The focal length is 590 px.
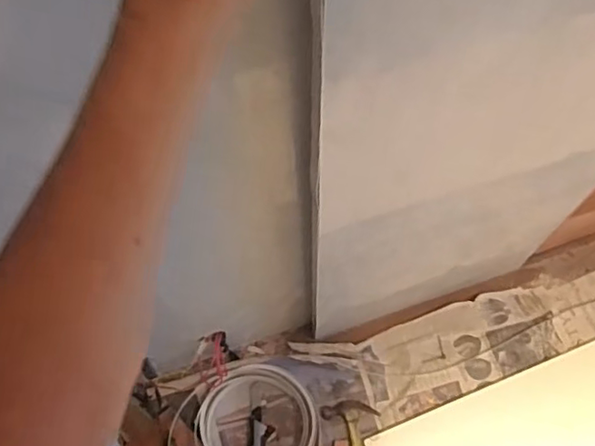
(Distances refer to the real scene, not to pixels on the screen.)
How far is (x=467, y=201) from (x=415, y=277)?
0.184m

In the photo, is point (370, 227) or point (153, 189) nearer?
point (153, 189)

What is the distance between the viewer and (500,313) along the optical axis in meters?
1.078

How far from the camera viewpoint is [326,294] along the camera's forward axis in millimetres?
1130

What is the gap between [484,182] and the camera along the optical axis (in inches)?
44.94

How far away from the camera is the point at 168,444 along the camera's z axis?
99.5cm

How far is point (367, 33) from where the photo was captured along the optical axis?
0.394 metres

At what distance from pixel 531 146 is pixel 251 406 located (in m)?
0.705

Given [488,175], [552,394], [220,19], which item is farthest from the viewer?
[488,175]

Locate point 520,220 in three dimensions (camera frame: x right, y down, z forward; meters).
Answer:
(0.448, -0.003, 1.169)

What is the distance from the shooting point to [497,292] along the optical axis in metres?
1.115

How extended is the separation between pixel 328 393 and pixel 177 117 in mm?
887

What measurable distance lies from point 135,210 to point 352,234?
0.872 metres

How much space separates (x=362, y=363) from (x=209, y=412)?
0.288m

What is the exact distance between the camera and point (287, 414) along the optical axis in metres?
1.048

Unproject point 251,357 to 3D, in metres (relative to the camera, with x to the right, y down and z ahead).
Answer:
(-0.084, 0.253, 1.093)

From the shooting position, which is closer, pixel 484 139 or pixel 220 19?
pixel 220 19

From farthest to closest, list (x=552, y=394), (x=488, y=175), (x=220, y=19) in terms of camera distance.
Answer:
(x=488, y=175) > (x=552, y=394) > (x=220, y=19)

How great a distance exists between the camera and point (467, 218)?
1171mm

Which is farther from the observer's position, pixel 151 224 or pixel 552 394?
pixel 552 394

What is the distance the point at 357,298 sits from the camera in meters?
1.164

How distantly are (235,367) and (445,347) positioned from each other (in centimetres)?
39.5

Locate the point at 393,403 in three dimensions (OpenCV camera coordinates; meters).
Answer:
(0.176, 0.330, 1.048)
